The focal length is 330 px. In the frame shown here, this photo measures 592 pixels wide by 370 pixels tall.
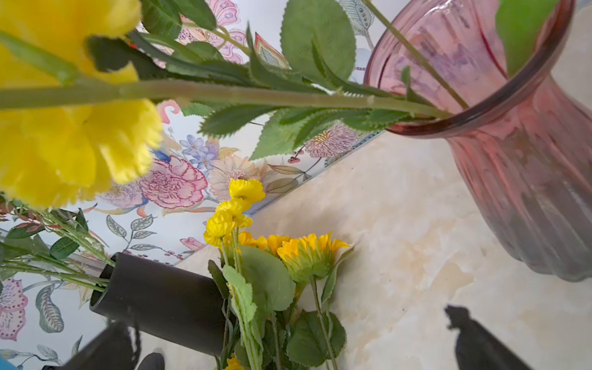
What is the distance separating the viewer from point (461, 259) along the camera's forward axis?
327 millimetres

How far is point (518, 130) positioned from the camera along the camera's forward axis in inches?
6.38

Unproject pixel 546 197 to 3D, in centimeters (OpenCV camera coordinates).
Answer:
(14.9, 0.6, 19.9)

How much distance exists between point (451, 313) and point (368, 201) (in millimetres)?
166

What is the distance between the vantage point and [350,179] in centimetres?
49.2

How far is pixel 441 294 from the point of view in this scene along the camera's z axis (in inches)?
12.91

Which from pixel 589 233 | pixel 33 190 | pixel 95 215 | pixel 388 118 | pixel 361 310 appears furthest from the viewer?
pixel 95 215

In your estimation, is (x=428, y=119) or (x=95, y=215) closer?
(x=428, y=119)

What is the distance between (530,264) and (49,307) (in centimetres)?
97.0

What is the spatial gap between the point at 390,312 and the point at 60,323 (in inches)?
32.54

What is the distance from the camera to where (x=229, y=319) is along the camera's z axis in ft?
1.500

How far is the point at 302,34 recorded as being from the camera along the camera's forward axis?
13.5cm

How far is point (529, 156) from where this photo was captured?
0.175m

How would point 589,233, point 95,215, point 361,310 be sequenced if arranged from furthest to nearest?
point 95,215
point 361,310
point 589,233

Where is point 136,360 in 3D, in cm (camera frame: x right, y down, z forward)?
(-36.0, 36.5, 77.1)

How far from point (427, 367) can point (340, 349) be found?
0.100m

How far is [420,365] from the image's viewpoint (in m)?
0.319

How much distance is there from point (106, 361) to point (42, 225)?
461mm

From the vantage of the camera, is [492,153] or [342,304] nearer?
[492,153]

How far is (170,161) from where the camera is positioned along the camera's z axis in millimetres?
573

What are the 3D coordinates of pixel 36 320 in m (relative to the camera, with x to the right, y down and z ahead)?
(-0.601, 0.289, 0.783)

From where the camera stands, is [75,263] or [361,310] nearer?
[361,310]

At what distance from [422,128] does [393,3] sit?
0.278m
